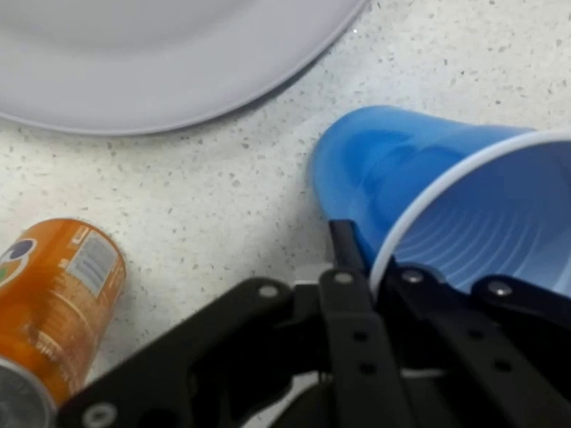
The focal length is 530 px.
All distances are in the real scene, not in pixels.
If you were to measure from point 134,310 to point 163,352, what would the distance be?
183 mm

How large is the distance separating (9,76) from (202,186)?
9.6 cm

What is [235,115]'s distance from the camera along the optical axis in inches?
9.41

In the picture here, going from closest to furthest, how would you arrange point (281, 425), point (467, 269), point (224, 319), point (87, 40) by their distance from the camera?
point (281, 425)
point (224, 319)
point (467, 269)
point (87, 40)

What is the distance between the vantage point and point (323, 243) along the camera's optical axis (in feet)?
0.875

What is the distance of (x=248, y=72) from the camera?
22.4 centimetres

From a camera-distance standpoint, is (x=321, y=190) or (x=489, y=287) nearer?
(x=489, y=287)

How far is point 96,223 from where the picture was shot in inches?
10.02

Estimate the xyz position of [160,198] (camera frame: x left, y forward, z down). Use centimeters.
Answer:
(6.0, 25.2, -0.8)

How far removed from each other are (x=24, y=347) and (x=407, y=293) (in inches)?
4.75

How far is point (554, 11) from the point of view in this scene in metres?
0.232

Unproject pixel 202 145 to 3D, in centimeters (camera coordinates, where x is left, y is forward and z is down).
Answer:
(3.8, 24.3, -3.2)

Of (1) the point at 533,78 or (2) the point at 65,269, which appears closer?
(2) the point at 65,269

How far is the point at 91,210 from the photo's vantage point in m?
0.252

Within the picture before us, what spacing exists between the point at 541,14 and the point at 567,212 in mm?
108

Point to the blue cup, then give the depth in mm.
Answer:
(376, 155), 178 mm

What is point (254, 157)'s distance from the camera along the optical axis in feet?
0.811

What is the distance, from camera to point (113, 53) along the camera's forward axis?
22.0cm
